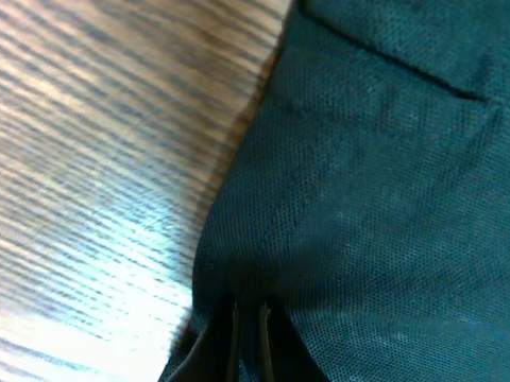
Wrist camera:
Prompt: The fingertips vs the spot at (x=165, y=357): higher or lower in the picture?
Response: Higher.

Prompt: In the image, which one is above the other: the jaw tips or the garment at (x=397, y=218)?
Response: The garment at (x=397, y=218).

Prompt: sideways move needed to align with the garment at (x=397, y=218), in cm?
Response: Right 4.0 centimetres.

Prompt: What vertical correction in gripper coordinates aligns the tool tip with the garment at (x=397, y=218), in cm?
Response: Up 2.6 centimetres.

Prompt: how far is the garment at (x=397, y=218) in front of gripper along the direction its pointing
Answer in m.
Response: 0.008 metres.

